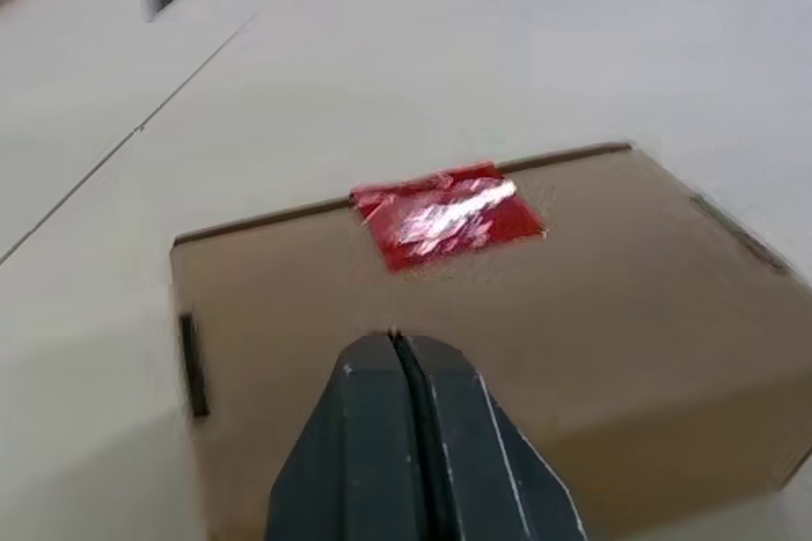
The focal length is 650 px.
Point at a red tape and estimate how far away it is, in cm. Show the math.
Pixel: (447, 219)
Opposite edges: (373, 231), (517, 195)
Size in pixels = √((517 - 373)² + (231 - 195)²) = 148 px
Real size ≈ 4.1 cm
Depth = focal length · real size / size in pixels = 650 · 4.1 / 148 = 18.0 cm
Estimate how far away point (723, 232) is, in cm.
15.6
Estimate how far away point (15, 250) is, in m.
0.29
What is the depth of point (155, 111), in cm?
39.5
